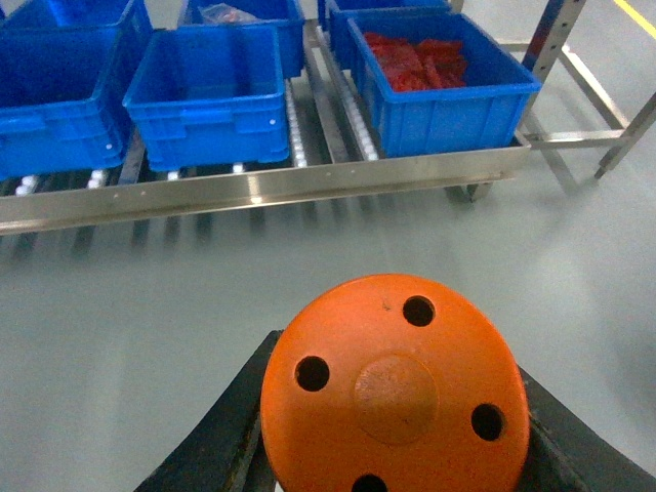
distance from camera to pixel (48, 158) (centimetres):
90
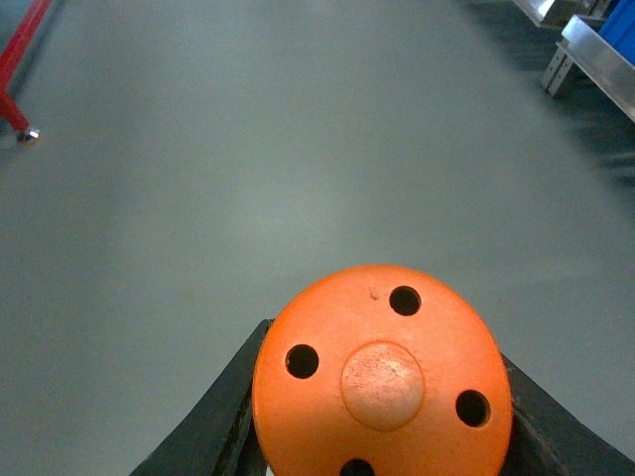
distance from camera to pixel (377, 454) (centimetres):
6
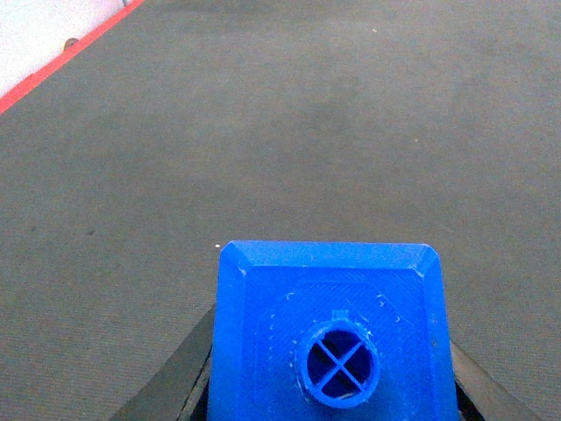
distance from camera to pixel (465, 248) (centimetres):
34
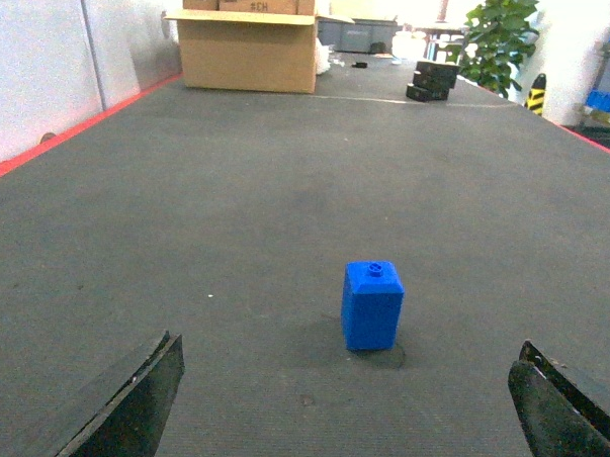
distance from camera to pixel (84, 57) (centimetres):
103
